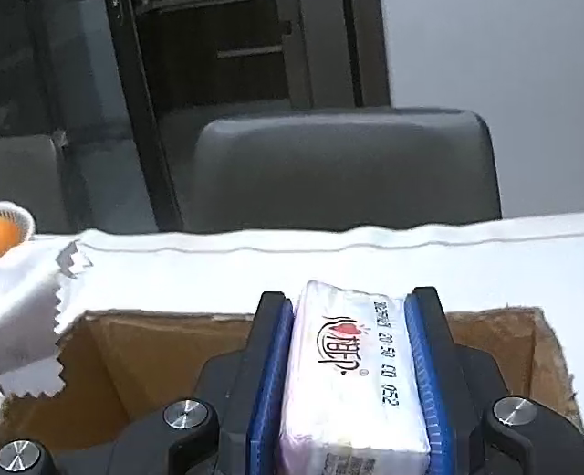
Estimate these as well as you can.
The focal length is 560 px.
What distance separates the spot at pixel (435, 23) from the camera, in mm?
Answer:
Depth: 1231 mm.
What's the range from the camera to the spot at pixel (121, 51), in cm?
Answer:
Roughly 153.8 cm from the viewpoint.
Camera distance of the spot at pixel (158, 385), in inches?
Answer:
Its depth is about 11.7 in.
